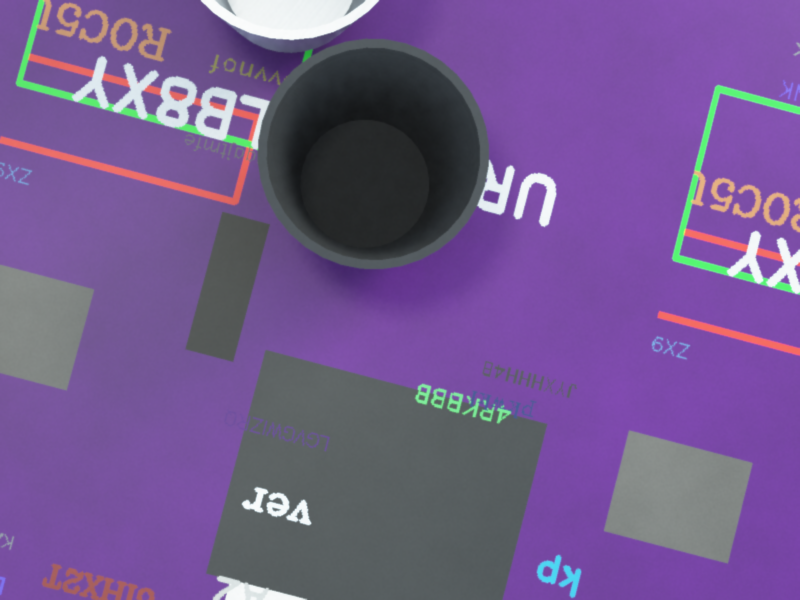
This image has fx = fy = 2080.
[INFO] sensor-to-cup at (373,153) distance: 768 millimeters
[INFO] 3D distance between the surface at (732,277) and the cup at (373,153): 141 millimeters
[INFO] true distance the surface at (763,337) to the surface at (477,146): 153 millimeters
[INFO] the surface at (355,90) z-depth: 731 millimeters
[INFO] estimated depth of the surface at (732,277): 776 millimeters
